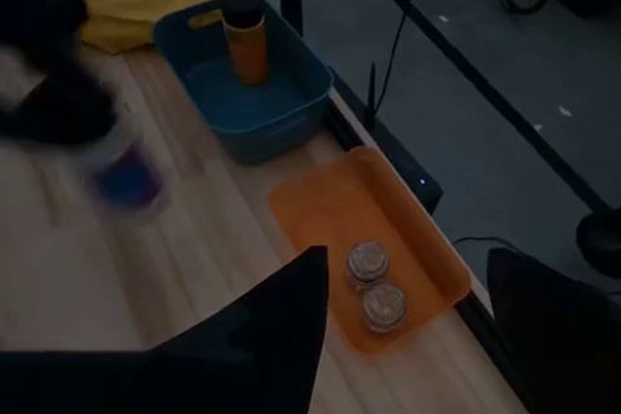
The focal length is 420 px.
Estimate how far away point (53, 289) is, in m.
0.400
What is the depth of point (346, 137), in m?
0.520
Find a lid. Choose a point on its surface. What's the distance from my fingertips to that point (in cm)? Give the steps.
Where the fingertips would meet: at (416, 265), depth ≈ 10.9 cm
Lid: at (239, 1), depth ≈ 47.4 cm
Forward = object depth - fingertip depth = 47.4 - 10.9 = 36.5 cm
Right of the fingertips ≈ -16.3 cm
Down from the fingertips ≈ -23.6 cm
Straight-line distance = √(forward² + right² + down²) = √(36.5² + (-16.3)² + (-23.6)²) = 46.4 cm
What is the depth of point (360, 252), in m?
0.401
